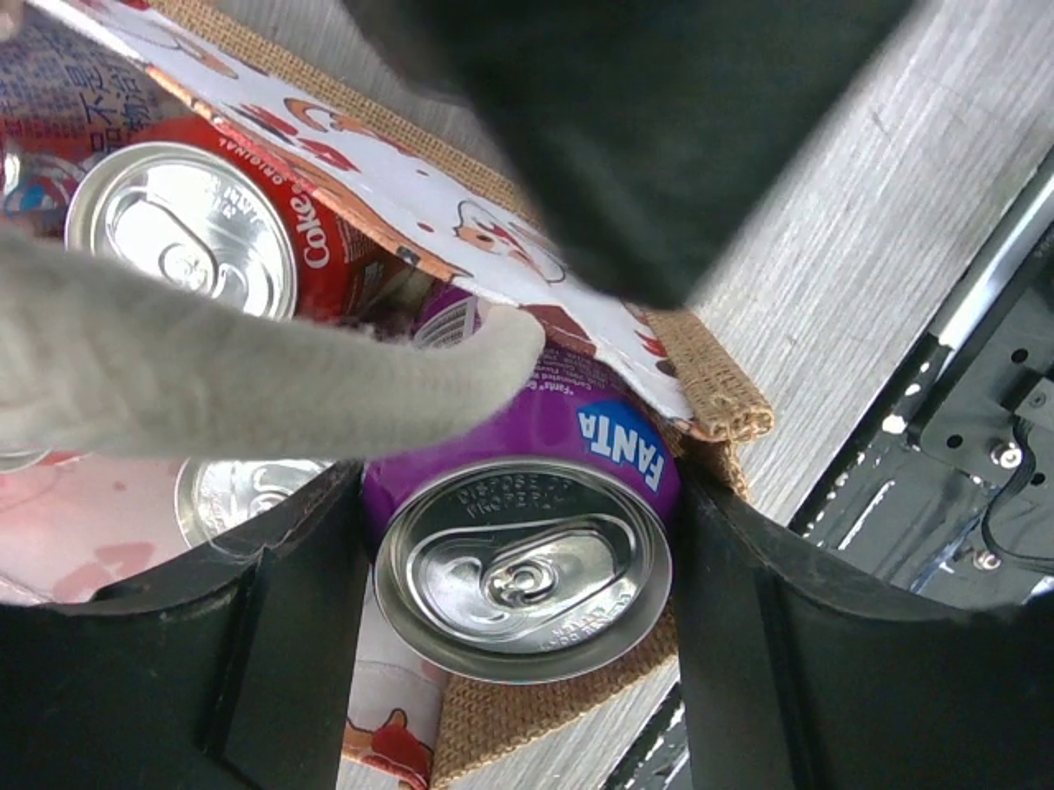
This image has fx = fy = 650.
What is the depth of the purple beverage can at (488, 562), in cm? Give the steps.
Real span ≈ 6.1 cm
Endpoints: (392, 626), (666, 446)
Apparent span = √((666 - 392)² + (626 - 446)²) = 328 px
Distance = focal length · real span / apparent span = 650 · 6.1 / 328 = 12.1 cm
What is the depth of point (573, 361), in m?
0.12
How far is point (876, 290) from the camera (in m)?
0.25
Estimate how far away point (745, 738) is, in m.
0.09
